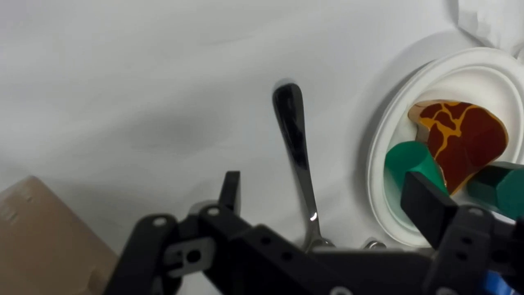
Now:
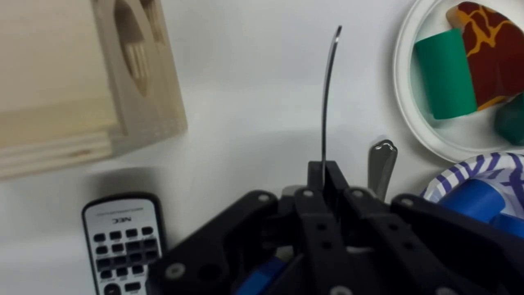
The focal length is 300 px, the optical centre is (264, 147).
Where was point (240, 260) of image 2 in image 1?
on the gripper
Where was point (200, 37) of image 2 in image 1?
hidden
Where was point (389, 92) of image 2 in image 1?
[367, 206]
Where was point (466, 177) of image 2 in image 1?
hidden
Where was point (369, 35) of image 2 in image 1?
[335, 166]
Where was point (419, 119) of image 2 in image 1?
[401, 225]
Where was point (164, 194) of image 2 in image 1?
out of view
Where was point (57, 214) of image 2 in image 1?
out of view
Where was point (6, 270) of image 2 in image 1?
out of view
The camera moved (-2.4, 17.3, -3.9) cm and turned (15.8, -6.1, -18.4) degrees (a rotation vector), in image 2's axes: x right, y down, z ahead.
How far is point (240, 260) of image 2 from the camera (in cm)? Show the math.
In image 1: it moves with the camera, so can't triangulate
Depth: about 10.1 cm
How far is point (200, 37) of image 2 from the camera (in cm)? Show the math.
In image 1: hidden, so can't triangulate
Depth: about 21.6 cm
